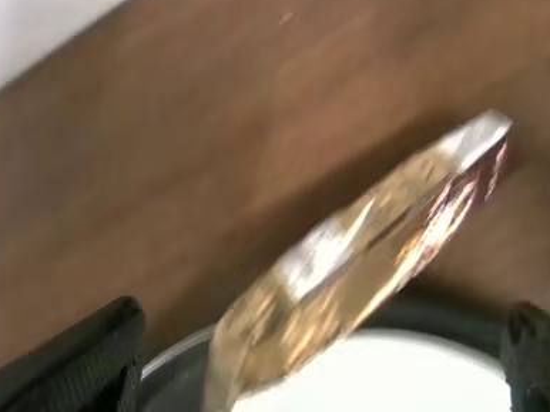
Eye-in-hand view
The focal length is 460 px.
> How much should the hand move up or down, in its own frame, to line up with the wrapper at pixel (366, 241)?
1.5 inches down.
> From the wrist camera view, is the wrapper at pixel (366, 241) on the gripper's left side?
No.
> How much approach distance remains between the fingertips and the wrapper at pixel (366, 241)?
3.2 inches.
